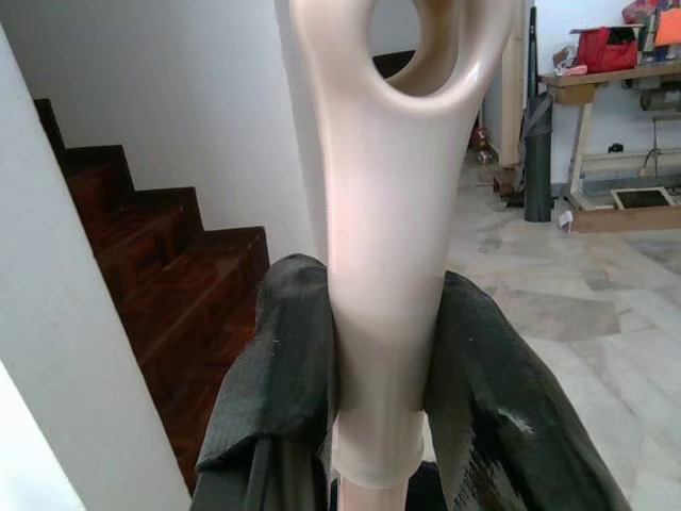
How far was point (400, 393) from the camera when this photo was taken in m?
0.082

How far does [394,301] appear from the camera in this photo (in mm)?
70

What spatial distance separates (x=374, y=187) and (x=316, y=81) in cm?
1.7

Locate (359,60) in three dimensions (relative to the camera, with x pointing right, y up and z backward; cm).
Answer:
(0.2, 2.5, -5.5)

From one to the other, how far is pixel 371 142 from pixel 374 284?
0.073 feet

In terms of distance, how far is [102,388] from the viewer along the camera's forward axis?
546 millimetres

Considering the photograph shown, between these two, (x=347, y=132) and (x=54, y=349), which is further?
(x=54, y=349)

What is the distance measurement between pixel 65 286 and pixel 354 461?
1.735 ft

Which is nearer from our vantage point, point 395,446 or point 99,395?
point 395,446

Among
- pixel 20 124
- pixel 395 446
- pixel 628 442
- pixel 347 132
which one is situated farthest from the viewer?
pixel 628 442

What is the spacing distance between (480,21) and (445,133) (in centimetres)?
1.7

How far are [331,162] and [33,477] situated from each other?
2.030ft

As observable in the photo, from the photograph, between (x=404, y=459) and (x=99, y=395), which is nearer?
(x=404, y=459)

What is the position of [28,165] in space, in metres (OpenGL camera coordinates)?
(-0.346, 0.099, -0.470)

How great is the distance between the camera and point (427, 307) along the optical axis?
7.3 centimetres

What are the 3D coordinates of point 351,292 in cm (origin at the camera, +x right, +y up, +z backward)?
(0.1, -0.6, -7.1)

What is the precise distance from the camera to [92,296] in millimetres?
543

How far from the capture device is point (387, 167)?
0.199 feet

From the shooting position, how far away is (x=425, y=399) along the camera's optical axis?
8.8 centimetres

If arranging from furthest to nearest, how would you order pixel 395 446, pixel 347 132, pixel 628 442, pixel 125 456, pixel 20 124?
1. pixel 628 442
2. pixel 125 456
3. pixel 20 124
4. pixel 395 446
5. pixel 347 132

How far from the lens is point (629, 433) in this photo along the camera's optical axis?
1023 mm

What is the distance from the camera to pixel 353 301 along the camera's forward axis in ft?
0.234

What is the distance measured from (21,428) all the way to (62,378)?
0.191 ft
